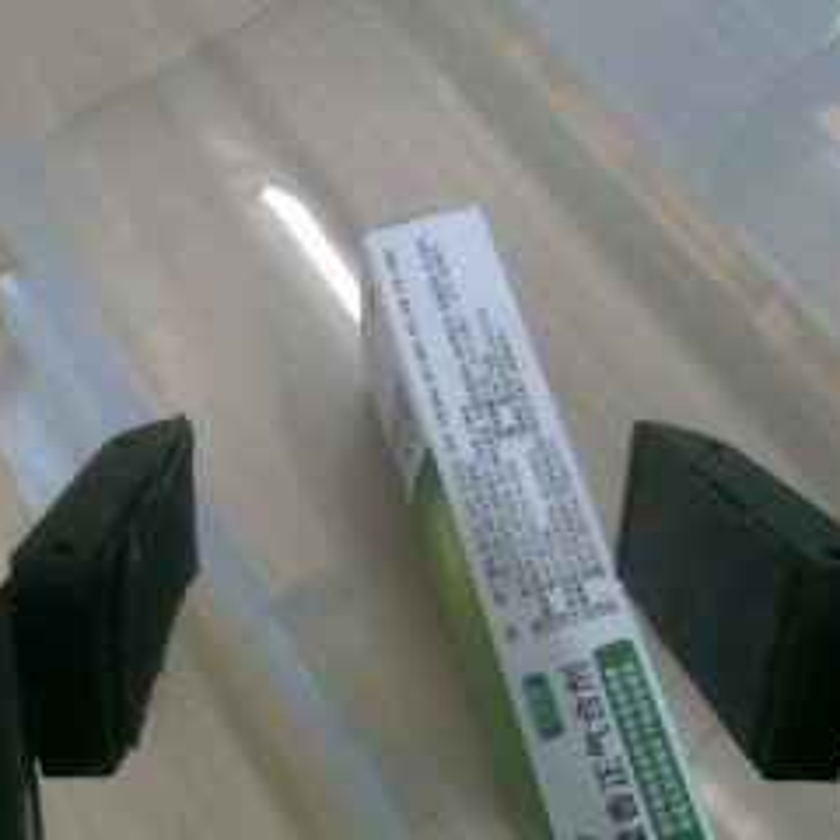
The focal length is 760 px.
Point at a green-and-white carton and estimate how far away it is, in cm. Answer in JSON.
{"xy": [498, 509], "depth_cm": 14.8}
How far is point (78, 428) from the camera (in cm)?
15.6
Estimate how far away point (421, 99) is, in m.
0.288
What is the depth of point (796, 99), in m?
0.283
